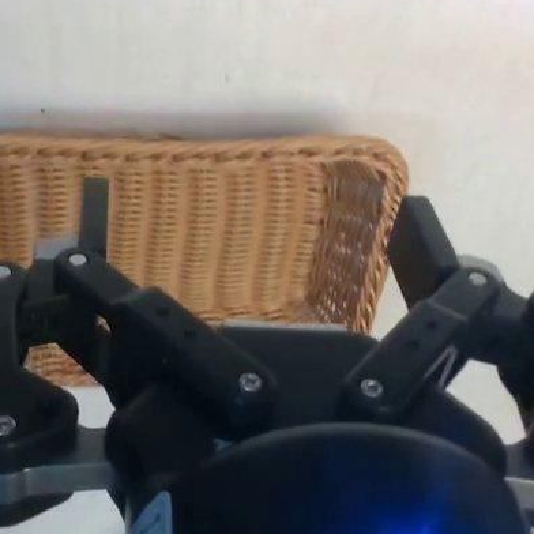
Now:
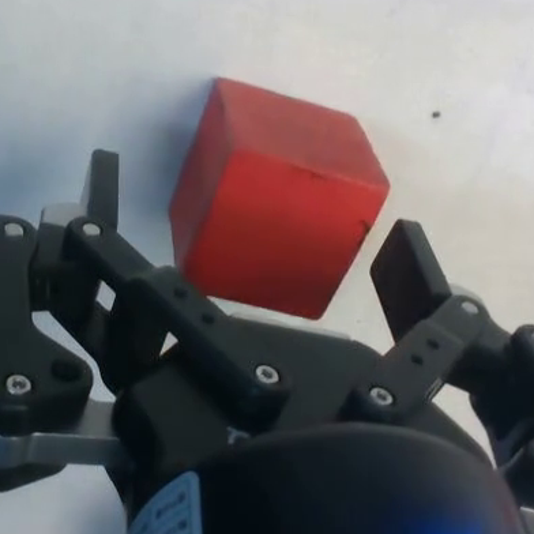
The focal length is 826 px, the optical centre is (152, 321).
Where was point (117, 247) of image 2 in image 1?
moved
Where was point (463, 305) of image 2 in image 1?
moved
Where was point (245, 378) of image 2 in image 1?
moved
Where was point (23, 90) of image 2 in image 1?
out of view
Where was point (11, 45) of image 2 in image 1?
out of view
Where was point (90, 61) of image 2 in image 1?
out of view
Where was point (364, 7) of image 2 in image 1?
out of view
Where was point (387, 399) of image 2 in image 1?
moved
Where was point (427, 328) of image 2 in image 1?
moved
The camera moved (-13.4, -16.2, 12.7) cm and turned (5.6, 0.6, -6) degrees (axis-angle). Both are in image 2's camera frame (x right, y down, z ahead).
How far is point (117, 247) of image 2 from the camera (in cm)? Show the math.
In image 1: it moved, so can't triangulate
Estimated depth ~ 18.1 cm
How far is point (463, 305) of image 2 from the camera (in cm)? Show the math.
In image 1: it moved, so can't triangulate
Estimated depth ~ 18.6 cm
